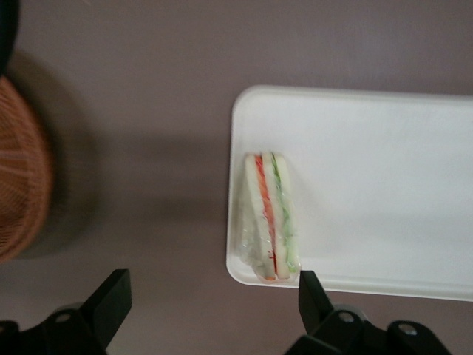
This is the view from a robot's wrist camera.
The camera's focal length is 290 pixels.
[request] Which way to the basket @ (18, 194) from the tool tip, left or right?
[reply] Left.
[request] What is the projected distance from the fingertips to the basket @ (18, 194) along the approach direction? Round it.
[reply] Approx. 22 centimetres.
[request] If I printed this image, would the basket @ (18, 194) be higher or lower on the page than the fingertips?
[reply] Higher.
